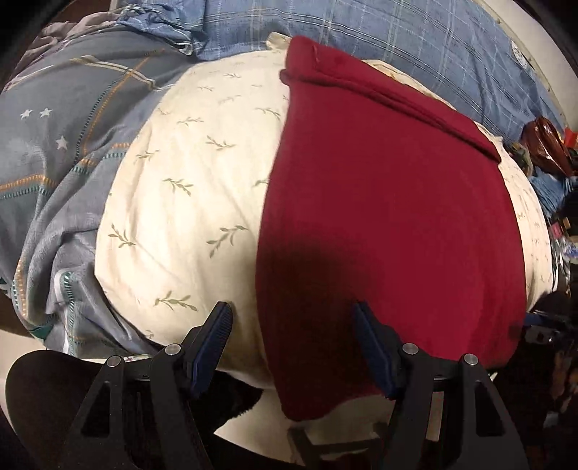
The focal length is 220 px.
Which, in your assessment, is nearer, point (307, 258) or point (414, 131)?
point (307, 258)

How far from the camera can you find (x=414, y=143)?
210mm

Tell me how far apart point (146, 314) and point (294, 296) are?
0.313 ft

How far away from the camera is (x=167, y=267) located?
0.398ft

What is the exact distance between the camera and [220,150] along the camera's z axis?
15.6 cm

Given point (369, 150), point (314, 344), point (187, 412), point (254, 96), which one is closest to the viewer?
point (187, 412)

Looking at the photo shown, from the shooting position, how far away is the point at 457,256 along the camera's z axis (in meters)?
0.152

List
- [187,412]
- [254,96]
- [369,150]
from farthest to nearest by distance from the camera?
[254,96] → [369,150] → [187,412]

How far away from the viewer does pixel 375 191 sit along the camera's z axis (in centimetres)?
16.2

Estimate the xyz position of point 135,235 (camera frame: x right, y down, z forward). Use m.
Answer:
(-0.100, -0.007, 0.122)

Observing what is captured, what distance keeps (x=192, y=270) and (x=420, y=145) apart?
0.260 metres

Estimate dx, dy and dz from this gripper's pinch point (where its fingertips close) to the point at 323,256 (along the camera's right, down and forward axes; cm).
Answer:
(2.0, -2.9, 0.1)

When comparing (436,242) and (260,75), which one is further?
(260,75)

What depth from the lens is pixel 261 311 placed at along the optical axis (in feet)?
0.373

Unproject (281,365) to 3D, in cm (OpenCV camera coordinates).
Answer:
(-0.5, 6.2, 10.7)

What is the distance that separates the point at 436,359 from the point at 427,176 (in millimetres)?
182

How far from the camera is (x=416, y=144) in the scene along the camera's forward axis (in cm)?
21.0

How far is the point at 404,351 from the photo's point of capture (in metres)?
0.072

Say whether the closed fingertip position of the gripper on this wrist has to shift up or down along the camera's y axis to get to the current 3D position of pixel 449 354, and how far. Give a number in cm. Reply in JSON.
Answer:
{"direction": "down", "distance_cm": 4.3}

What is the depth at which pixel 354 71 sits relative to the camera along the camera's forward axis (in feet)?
0.766

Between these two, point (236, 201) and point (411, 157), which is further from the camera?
point (411, 157)

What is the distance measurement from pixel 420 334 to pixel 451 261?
70 millimetres

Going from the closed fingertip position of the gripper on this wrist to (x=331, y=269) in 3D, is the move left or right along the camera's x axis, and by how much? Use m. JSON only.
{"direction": "right", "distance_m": 0.024}

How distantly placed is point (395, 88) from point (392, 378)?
13.68 inches

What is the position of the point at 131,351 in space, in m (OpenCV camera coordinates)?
(-0.123, 0.081, 0.129)

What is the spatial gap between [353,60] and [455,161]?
21.5 centimetres

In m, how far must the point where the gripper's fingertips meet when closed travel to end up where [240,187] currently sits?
0.082
